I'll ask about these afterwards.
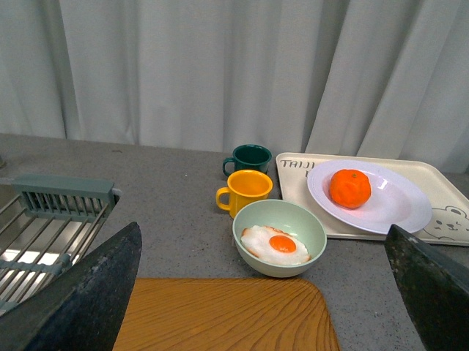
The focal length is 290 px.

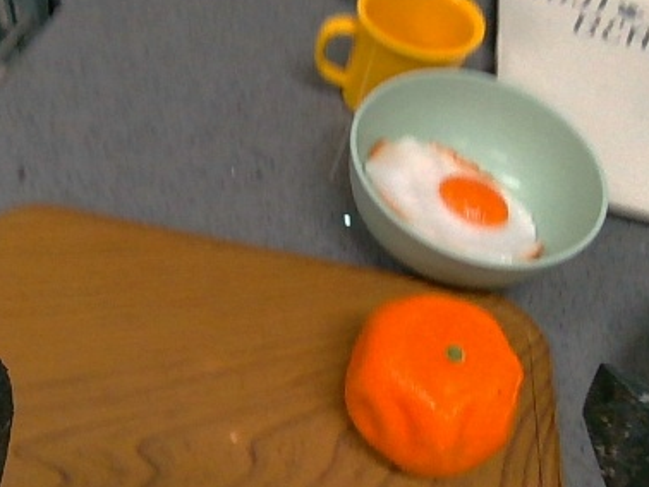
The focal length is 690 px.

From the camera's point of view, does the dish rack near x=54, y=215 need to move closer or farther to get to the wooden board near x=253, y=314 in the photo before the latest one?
closer

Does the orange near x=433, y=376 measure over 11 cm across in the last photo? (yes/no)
No.

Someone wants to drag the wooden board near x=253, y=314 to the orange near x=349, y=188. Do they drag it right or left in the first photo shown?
right

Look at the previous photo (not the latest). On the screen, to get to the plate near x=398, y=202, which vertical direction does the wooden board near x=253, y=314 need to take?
up

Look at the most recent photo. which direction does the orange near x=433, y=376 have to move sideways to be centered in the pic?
left

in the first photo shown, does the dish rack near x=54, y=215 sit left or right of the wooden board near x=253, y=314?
left

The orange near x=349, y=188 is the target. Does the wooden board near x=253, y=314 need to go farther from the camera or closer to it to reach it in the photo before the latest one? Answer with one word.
farther

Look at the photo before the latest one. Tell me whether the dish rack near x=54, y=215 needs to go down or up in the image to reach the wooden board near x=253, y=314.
down

